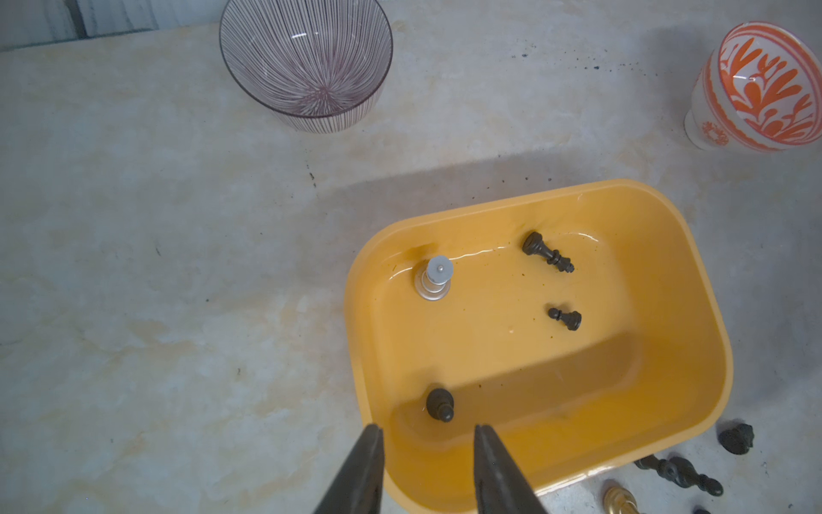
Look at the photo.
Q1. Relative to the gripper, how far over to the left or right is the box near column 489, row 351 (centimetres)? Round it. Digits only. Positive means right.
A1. 6

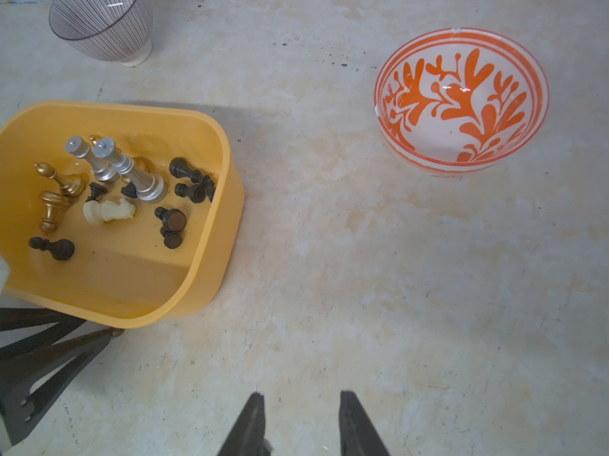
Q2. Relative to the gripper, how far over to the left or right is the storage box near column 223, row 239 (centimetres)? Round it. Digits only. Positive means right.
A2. -7

